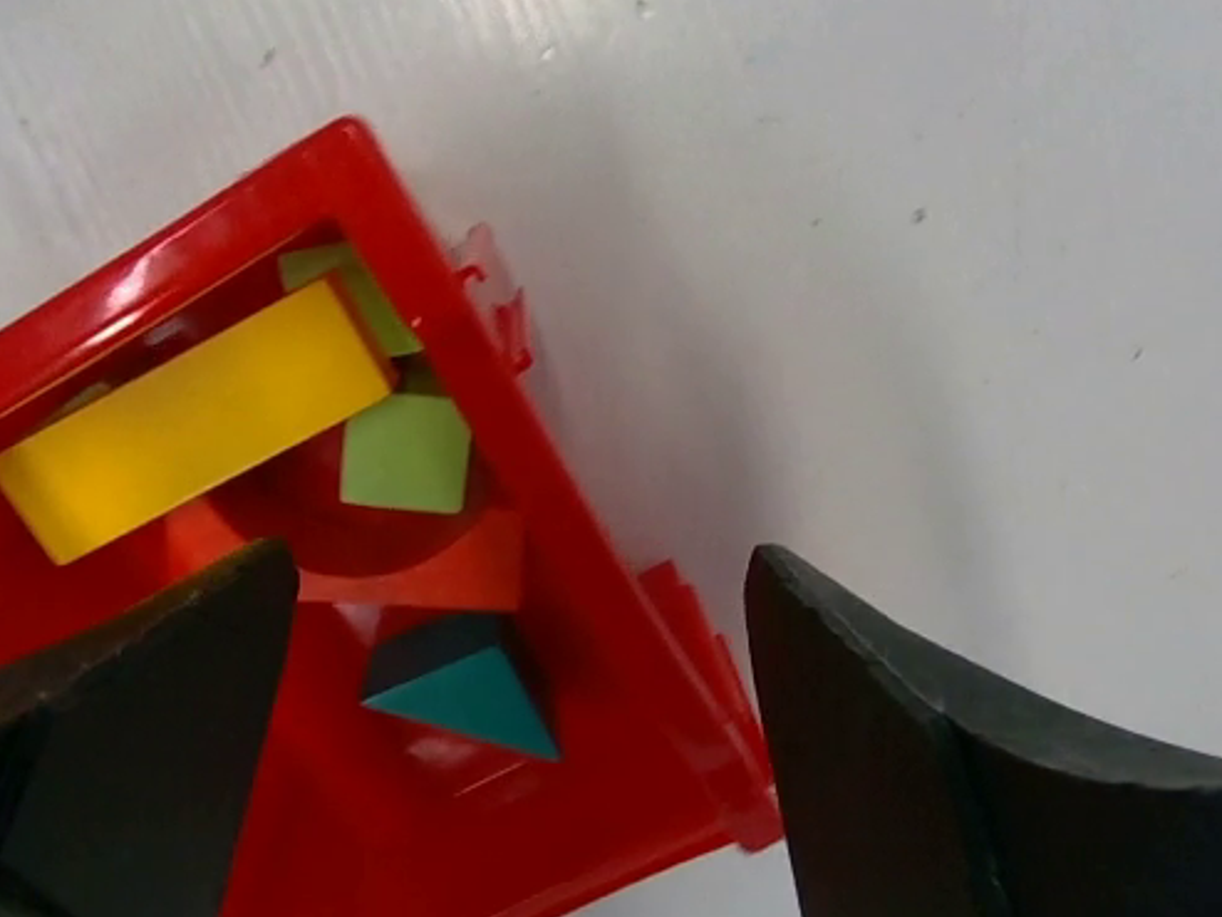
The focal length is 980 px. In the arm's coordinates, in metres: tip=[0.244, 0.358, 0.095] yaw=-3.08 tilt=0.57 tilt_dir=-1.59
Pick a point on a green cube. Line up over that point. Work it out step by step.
Green cube: at (407, 447)
Where the gripper would land: (514, 547)
Gap right in the image ≈ -0.021 m
Gap up in the image ≈ 0.002 m
Image right, in the arm's axes = (cos(yaw), sin(yaw)) = (cos(-3.08), sin(-3.08)) = (-0.998, -0.062)
Image up, in the arm's axes = (-sin(yaw), cos(yaw)) = (0.062, -0.998)
Move = gap right * image right + gap up * image up = -0.021 * (-0.998, -0.062) + 0.002 * (0.062, -0.998) = (0.021, -0.001) m
New position = tip + move = (0.244, 0.358) + (0.021, -0.001) = (0.265, 0.357) m
Distance to move = sqrt(0.021^2 + (-0.001)^2) = 0.021 m
Lined up to begin with (within 0.02 m)? 0.021 >= 0.02, so no
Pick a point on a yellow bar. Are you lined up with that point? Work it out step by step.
Yellow bar: at (296, 370)
Where the gripper would land: (514, 547)
Gap right in the image ≈ -0.039 m
Gap up in the image ≈ 0.020 m
Image right, in the arm's axes = (cos(yaw), sin(yaw)) = (cos(-3.08), sin(-3.08)) = (-0.998, -0.062)
Image up, in the arm's axes = (-sin(yaw), cos(yaw)) = (0.062, -0.998)
Move = gap right * image right + gap up * image up = -0.039 * (-0.998, -0.062) + 0.020 * (0.062, -0.998) = (0.040, -0.018) m
New position = tip + move = (0.244, 0.358) + (0.040, -0.018) = (0.284, 0.340) m
Distance to move = sqrt(0.040^2 + (-0.018)^2) = 0.044 m
Lined up (within 0.02 m)? 0.044 >= 0.02, so no
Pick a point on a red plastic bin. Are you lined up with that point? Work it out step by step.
Red plastic bin: at (400, 848)
Where the gripper would land: (514, 547)
Gap right in the image ≈ -0.030 m
Gap up in the image ≈ -0.113 m
Image right, in the arm's axes = (cos(yaw), sin(yaw)) = (cos(-3.08), sin(-3.08)) = (-0.998, -0.062)
Image up, in the arm's axes = (-sin(yaw), cos(yaw)) = (0.062, -0.998)
Move = gap right * image right + gap up * image up = -0.030 * (-0.998, -0.062) + (-0.113) * (0.062, -0.998) = (0.023, 0.115) m
New position = tip + move = (0.244, 0.358) + (0.023, 0.115) = (0.267, 0.473) m
Distance to move = sqrt(0.023^2 + 0.115^2) = 0.117 m
Lined up (within 0.02 m)? 0.117 >= 0.02, so no
